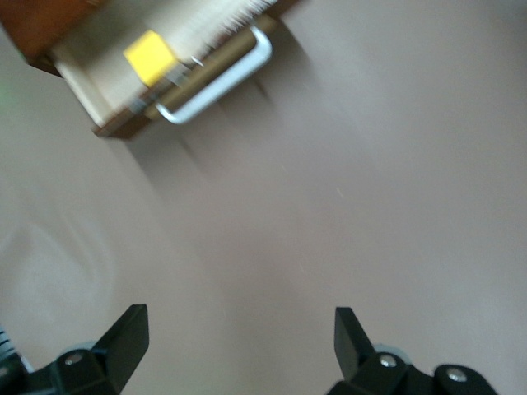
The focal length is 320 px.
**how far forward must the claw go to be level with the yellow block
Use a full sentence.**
Only counting the approach direction, the yellow block is forward of the fingertip plane by 26.6 cm.

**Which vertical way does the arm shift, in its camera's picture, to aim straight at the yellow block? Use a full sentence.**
To be aimed dead at the yellow block, I should move in my camera view up.

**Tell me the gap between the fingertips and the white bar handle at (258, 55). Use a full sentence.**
The straight-line distance between the gripper tips and the white bar handle is 34.1 cm.

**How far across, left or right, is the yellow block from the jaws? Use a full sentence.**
I need to move sideways to line up with the yellow block, and the move is 13.2 cm to the left.

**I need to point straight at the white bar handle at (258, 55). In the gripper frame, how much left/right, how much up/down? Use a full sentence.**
The in-plane displacement from the gripper axis to the white bar handle at (258, 55) amounts to 0.5 cm to the right and 21.3 cm up.

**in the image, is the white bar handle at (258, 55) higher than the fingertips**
Yes.

